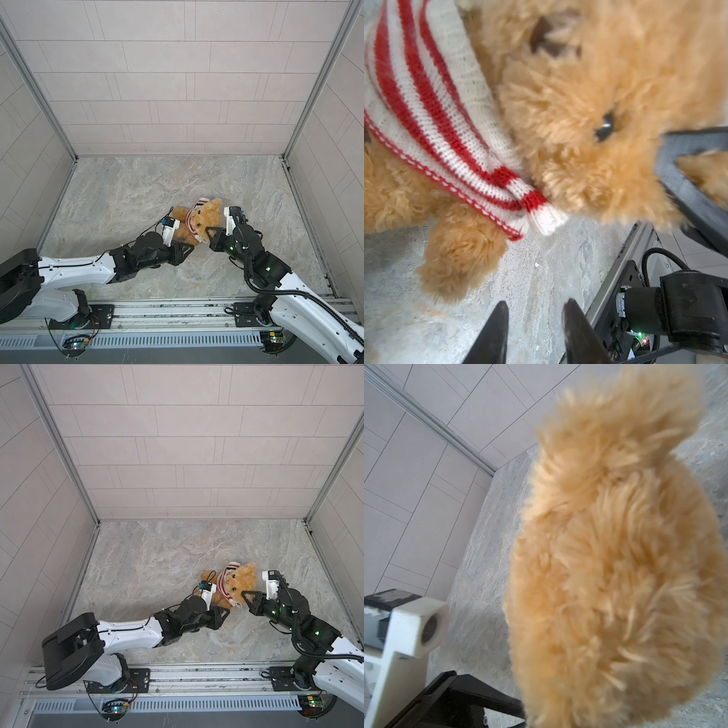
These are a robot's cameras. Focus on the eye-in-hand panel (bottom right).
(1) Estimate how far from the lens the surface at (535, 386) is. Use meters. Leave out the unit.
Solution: 0.587
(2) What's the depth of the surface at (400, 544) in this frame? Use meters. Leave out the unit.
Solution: 0.701
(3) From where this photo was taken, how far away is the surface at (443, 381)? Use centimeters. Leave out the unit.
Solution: 65.8
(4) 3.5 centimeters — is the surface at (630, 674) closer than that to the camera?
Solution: nope
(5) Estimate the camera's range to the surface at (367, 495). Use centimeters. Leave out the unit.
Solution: 67.0
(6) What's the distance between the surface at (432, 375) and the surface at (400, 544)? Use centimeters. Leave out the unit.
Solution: 45.1
